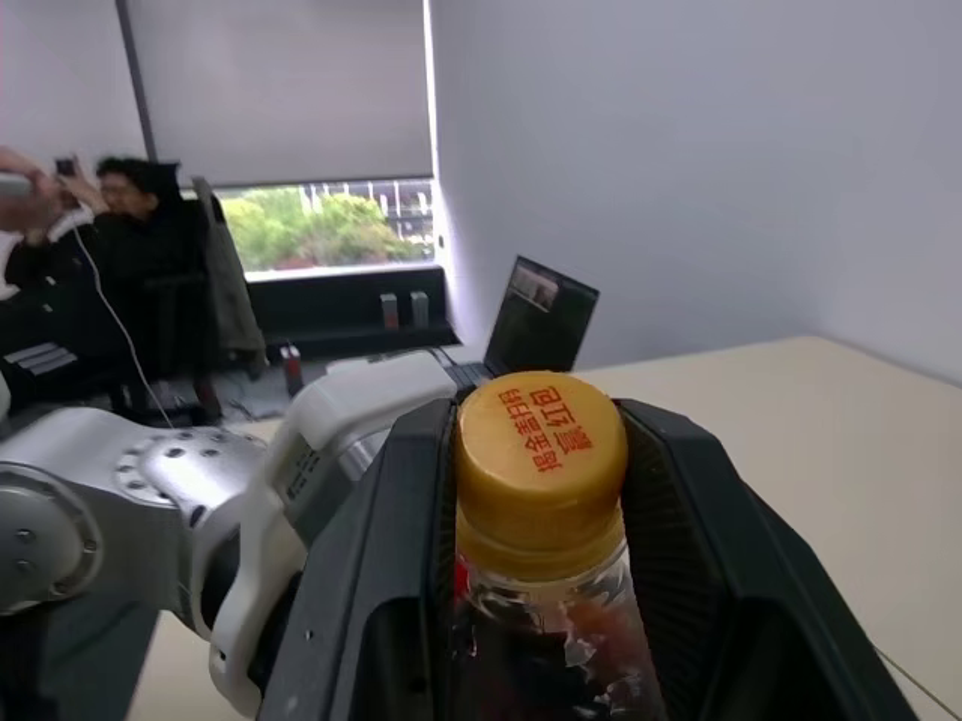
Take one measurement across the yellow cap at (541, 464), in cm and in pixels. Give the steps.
True span ≈ 3.3 cm
Edge pixels: (541, 373), (541, 580)
Span in pixels = 580 - 373 = 207 px
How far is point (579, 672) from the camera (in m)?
0.10
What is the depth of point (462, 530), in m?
0.09
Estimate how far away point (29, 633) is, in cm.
23.5
